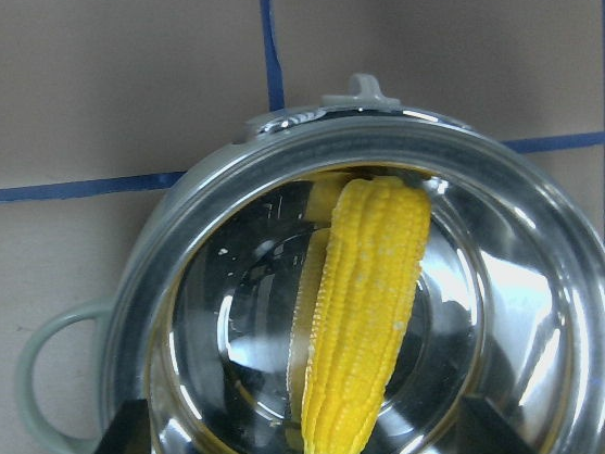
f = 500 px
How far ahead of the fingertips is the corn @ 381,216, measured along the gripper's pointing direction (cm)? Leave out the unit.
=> 9.1
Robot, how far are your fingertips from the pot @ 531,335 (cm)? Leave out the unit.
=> 16.8
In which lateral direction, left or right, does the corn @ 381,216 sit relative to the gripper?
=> right
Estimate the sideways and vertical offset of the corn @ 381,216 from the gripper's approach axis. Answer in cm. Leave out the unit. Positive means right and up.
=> (4.6, 5.4)
